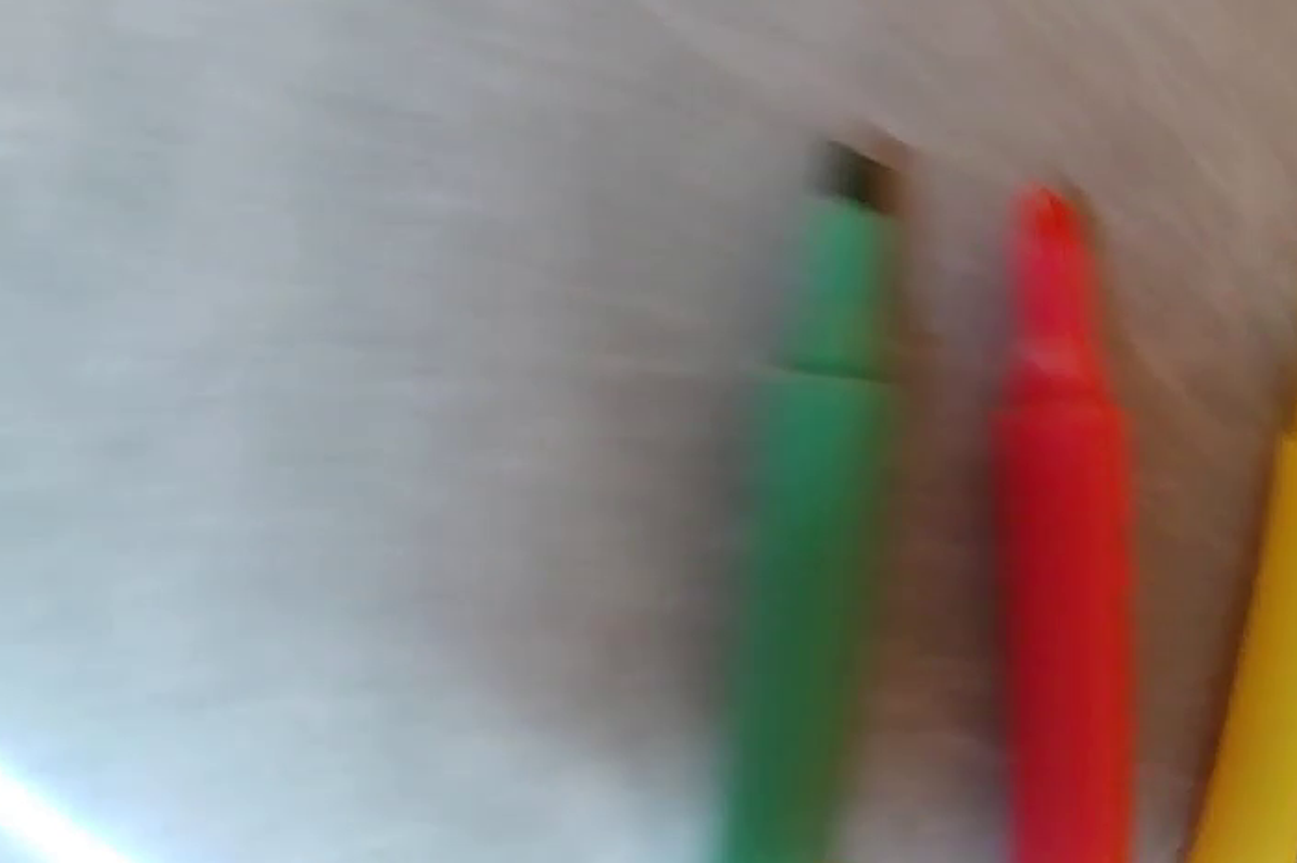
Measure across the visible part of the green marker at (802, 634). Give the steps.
Physical span ≈ 1.4 cm
Edge pixels: (740, 627), (864, 642)
Apparent span = √((864 − 740)² + (642 − 627)²) = 125 px
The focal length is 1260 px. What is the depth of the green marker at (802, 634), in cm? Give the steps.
Depth = focal length × physical span ÷ apparent span = 1260 × 1.4 ÷ 125 = 14.1 cm
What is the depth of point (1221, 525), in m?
0.140
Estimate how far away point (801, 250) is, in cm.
14.7
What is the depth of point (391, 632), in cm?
14.4
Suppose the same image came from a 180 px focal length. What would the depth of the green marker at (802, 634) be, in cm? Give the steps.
Depth = focal length × physical span ÷ apparent span = 180 × 1.4 ÷ 125 = 2.0 cm
